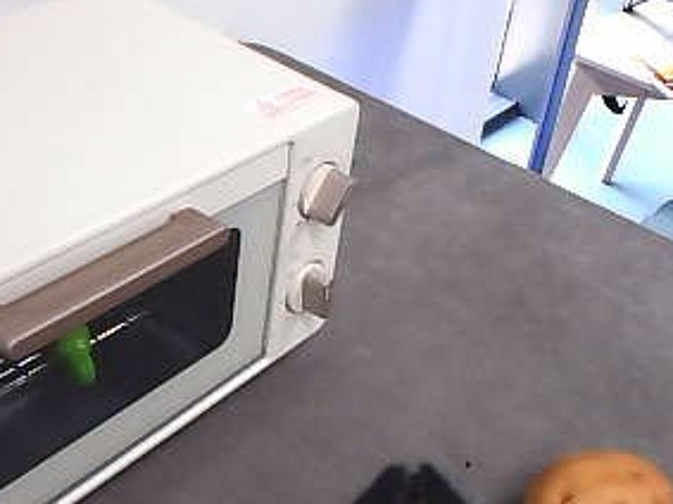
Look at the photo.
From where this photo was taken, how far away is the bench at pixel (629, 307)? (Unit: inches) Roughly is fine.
Somewhere near 34 in.
